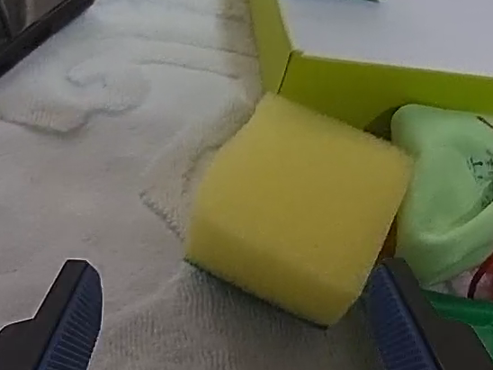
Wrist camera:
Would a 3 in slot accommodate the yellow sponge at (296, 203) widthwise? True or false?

True.

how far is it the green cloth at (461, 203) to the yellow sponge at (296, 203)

Roughly 2.1 in.

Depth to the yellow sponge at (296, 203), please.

Roughly 5.5 in.

